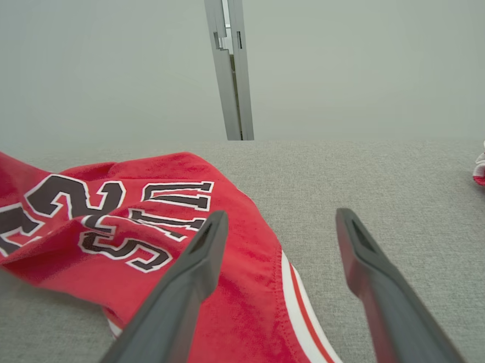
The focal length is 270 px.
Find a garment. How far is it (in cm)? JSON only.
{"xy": [85, 228], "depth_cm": 18.4}
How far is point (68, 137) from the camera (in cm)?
79.9
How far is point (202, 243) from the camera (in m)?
0.092
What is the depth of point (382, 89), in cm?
65.2
